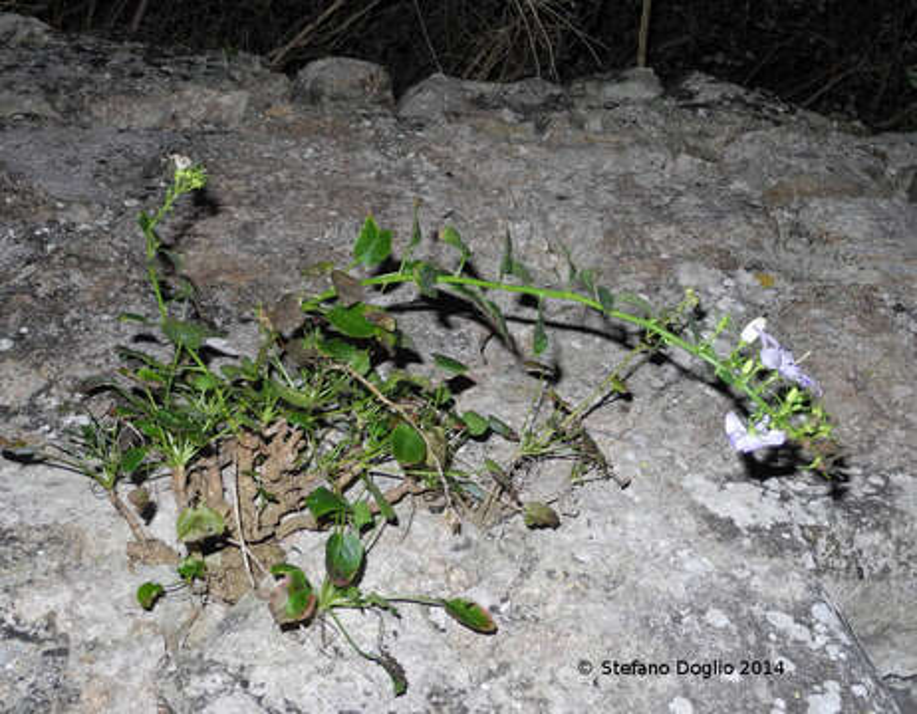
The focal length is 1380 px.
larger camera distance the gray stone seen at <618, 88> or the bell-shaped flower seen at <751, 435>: gray stone
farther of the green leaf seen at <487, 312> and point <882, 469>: point <882, 469>
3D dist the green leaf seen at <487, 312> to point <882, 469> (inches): 9.3
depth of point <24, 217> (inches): 30.1
